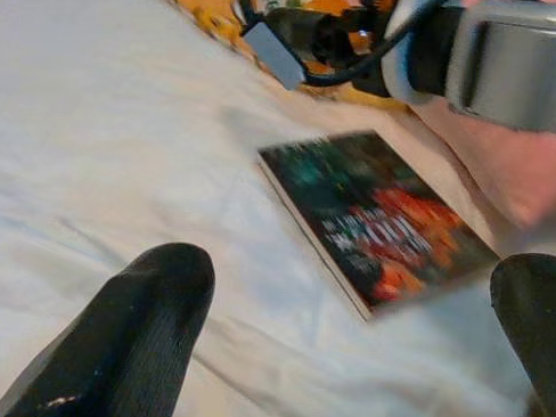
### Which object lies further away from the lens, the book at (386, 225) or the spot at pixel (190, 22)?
the spot at pixel (190, 22)

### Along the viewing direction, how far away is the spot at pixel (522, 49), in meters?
about 0.202 m

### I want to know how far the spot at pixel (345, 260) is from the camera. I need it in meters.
about 0.363 m

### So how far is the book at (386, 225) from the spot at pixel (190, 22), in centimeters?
about 49.4 cm

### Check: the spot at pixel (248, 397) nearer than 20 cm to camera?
no

